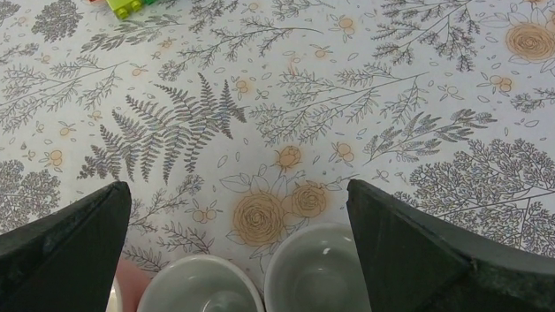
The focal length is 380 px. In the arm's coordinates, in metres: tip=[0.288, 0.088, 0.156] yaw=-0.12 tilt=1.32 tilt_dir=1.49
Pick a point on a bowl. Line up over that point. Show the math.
Bowl: at (201, 311)
Where the gripper would land: (271, 254)
Error right in the image ≈ -0.052 m
Error up in the image ≈ -0.039 m
Image right, in the arm's axes = (cos(yaw), sin(yaw)) = (cos(-0.12), sin(-0.12)) = (0.993, -0.120)
Image up, in the arm's axes = (-sin(yaw), cos(yaw)) = (0.120, 0.993)
Move = error right · image right + error up · image up = -0.052 · (0.993, -0.120) + (-0.039) · (0.120, 0.993) = (-0.056, -0.032) m
Goal = tip + move = (0.288, 0.088) + (-0.056, -0.032) = (0.232, 0.056) m
Distance to move = √((-0.056)² + (-0.032)²) = 0.064 m
Already lined up (within 0.02 m)? 0.064 ≥ 0.02, so no
